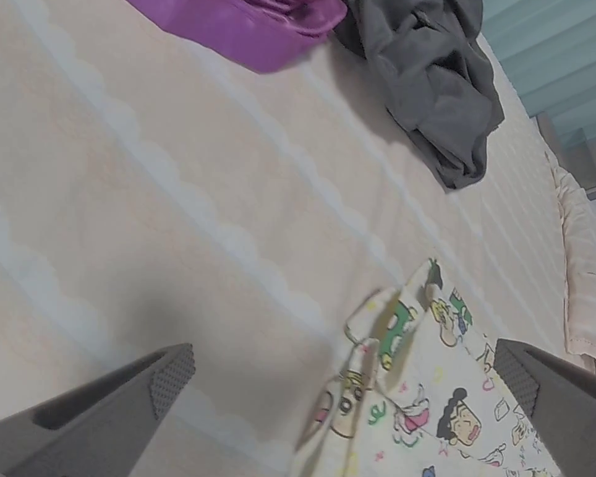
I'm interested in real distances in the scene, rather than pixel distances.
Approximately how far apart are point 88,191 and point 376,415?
201mm

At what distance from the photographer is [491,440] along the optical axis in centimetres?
24.9

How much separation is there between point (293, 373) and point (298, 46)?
21.3cm

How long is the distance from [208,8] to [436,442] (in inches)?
13.41

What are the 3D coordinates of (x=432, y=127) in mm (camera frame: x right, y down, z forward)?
(124, -102, 268)

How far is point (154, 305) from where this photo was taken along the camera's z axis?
0.142 metres

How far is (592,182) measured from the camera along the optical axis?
1083 millimetres

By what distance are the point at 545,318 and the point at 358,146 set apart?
0.523m

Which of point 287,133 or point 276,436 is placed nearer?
point 276,436

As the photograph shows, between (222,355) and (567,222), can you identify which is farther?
(567,222)

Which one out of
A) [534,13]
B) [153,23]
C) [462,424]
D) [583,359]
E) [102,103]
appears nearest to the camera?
[102,103]

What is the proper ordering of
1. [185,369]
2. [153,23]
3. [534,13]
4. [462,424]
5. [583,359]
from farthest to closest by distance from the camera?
[534,13], [583,359], [462,424], [153,23], [185,369]

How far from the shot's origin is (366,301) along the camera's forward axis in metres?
0.222

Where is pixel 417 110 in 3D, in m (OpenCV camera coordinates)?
(0.101, -0.108, 0.245)

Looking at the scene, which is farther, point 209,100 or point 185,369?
point 209,100

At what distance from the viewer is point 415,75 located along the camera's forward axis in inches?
8.58

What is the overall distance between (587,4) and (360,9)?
1.457 m

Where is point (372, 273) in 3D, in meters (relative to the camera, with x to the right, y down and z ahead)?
(0.054, 0.026, 0.233)

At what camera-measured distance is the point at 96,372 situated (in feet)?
0.396

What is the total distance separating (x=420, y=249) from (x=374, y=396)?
0.460 ft

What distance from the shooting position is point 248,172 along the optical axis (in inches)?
7.45

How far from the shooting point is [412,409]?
0.642 feet

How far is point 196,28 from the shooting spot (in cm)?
17.3
